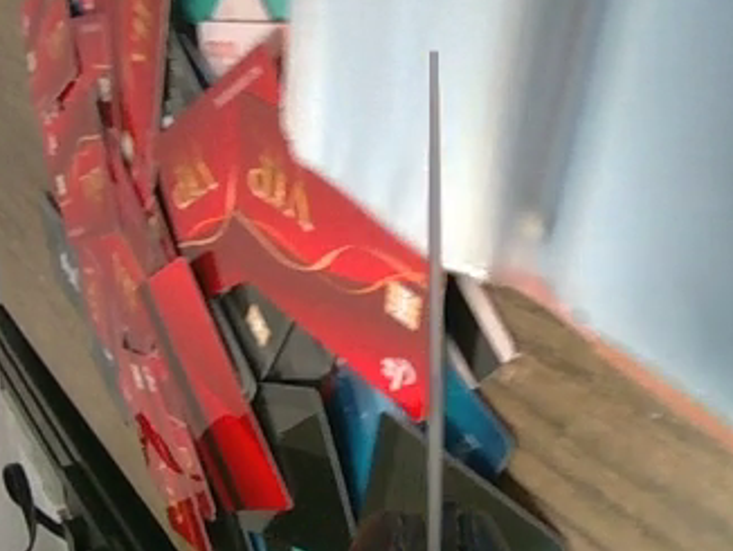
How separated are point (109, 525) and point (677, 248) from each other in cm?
44.8

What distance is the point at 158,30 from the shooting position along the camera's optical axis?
26.5cm

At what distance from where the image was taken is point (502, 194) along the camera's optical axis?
0.490 ft

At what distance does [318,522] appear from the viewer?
0.861 ft

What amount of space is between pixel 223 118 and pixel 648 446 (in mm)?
147

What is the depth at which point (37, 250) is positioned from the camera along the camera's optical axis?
514 mm

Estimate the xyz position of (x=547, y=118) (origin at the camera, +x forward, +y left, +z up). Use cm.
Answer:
(14.1, -3.0, 2.6)

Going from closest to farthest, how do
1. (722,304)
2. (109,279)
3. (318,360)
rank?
(722,304)
(318,360)
(109,279)

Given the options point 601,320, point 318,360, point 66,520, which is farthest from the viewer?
point 66,520

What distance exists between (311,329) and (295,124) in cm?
6.2

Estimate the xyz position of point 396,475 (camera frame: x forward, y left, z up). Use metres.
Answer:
(0.213, -0.008, -0.048)

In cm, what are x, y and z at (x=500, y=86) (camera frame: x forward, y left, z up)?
(14.1, -2.2, 3.1)

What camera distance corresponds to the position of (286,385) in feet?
0.839

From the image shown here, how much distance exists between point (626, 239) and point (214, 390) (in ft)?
0.602

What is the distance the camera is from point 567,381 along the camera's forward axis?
16.8 cm

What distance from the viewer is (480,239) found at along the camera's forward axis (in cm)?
15.5

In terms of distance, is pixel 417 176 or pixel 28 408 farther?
pixel 28 408

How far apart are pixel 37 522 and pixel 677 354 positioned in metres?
0.515

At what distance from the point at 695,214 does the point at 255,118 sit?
0.441ft

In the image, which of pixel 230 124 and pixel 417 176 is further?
pixel 230 124

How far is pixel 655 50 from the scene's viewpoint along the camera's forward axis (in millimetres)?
124

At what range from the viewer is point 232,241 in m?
0.256

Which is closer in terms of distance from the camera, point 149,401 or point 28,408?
point 149,401
